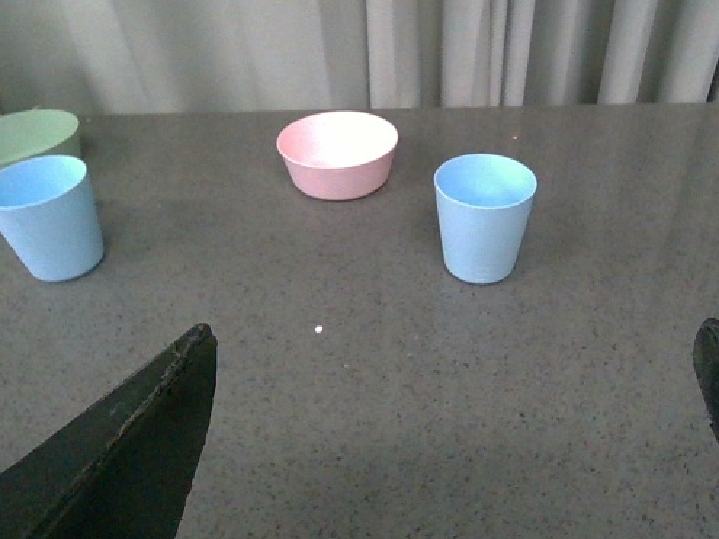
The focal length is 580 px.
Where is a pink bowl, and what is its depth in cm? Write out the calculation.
Location: (336, 153)
Edges: (281, 155), (392, 155)
Size in pixels = 392 - 281 = 111 px
Real size ≈ 11.3 cm
Depth = focal length · real size / size in pixels = 580 · 11.3 / 111 = 59.0 cm
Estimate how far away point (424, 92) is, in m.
0.76
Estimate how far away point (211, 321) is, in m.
0.43
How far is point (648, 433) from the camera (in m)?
0.34
